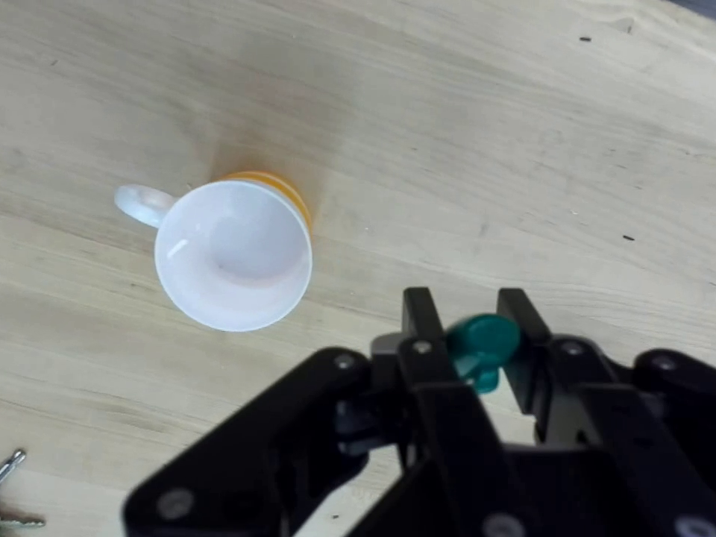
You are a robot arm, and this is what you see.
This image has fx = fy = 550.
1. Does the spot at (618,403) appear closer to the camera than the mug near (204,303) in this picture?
yes
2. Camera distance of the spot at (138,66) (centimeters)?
30.9 cm
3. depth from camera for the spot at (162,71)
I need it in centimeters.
31.0 cm
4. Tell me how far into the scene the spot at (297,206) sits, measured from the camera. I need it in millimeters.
291 mm
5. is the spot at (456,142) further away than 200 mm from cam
yes
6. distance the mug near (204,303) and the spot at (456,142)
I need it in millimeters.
174 mm
